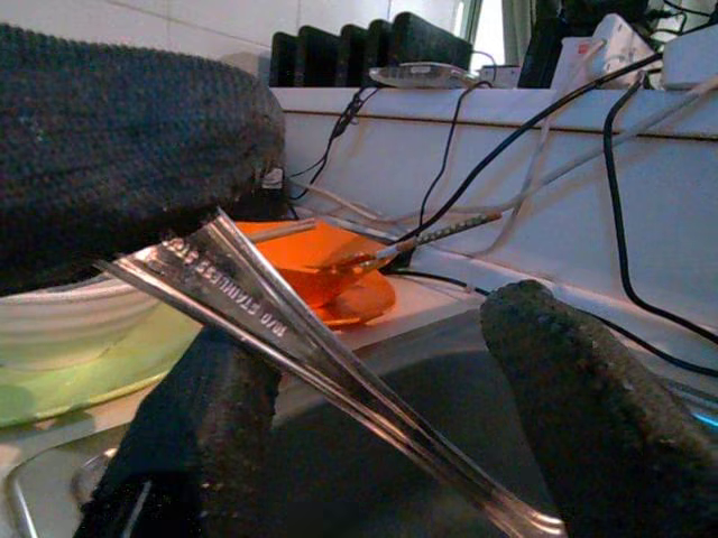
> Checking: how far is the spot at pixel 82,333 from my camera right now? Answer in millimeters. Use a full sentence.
From the viewpoint of this photo, the spot at pixel 82,333 is 257mm away.
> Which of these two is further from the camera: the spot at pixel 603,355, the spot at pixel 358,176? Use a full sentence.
Seen from the camera, of the spot at pixel 603,355 and the spot at pixel 358,176 the further one is the spot at pixel 358,176.
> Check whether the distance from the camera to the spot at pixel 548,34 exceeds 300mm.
Yes
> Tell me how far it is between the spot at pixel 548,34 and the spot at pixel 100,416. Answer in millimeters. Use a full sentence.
The distance of the spot at pixel 548,34 from the spot at pixel 100,416 is about 558mm.
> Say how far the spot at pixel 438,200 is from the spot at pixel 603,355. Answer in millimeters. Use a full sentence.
The distance separating the spot at pixel 438,200 and the spot at pixel 603,355 is roughly 489mm.
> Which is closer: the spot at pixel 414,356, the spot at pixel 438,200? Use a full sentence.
Comparing the spot at pixel 414,356 with the spot at pixel 438,200, the nearer to the camera is the spot at pixel 414,356.
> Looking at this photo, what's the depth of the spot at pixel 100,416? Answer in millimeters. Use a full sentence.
The distance from the camera to the spot at pixel 100,416 is 242mm.
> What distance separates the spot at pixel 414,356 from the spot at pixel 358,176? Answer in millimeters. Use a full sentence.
The vector from the spot at pixel 414,356 to the spot at pixel 358,176 has a length of 350mm.
